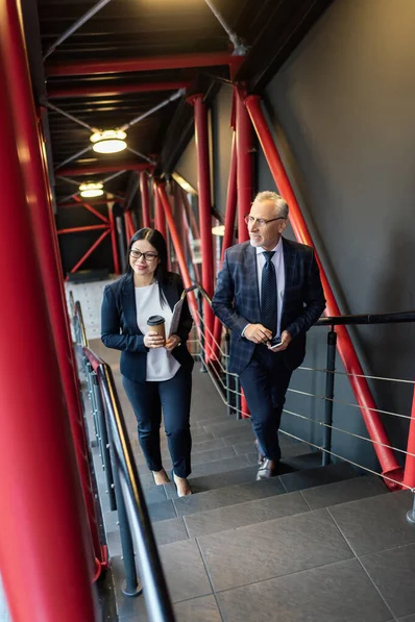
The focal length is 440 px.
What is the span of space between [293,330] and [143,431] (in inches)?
39.0

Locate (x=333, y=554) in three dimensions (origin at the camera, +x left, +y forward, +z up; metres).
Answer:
(-0.48, 1.69, -0.93)

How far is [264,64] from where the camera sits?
3.37 metres

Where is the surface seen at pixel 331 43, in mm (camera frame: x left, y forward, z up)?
(-737, 2641, 1598)

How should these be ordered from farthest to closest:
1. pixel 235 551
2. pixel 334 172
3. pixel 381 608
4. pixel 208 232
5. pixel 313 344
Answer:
pixel 208 232 → pixel 313 344 → pixel 334 172 → pixel 235 551 → pixel 381 608

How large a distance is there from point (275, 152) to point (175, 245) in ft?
14.4

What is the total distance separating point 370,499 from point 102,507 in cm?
178

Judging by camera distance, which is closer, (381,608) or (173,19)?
(381,608)

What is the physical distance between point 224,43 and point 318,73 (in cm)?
160

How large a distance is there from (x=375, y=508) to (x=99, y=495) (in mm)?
2021

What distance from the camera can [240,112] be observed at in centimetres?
371

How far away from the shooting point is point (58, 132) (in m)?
6.93

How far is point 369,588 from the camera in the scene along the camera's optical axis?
154 centimetres

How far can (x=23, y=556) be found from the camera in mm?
894

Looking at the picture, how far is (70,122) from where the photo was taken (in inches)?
253

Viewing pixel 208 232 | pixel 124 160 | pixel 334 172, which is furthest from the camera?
pixel 124 160

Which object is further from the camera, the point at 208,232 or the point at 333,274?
the point at 208,232

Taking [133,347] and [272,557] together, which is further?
[133,347]

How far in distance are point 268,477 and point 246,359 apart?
2.40ft

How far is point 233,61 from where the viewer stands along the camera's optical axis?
3.72 meters

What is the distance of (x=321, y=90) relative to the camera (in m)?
2.81

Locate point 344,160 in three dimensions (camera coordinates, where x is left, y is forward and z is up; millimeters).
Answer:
(-820, 2649, 898)

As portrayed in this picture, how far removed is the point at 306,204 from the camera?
3.13 metres
